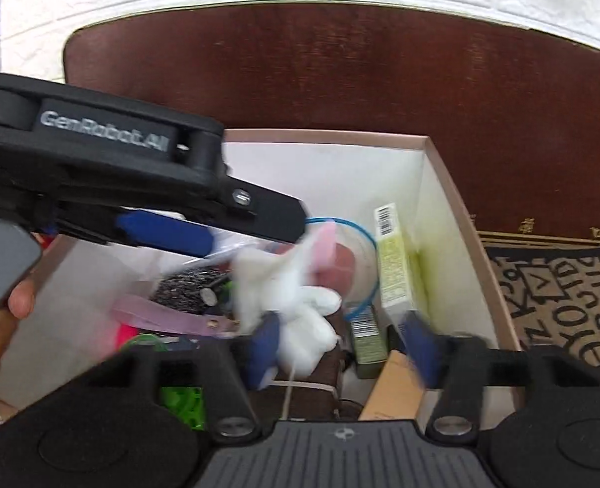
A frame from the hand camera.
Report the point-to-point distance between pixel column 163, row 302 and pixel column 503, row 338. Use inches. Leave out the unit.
9.5
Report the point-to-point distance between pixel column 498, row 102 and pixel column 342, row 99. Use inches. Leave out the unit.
5.9
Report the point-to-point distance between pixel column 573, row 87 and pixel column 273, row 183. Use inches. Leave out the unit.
12.6
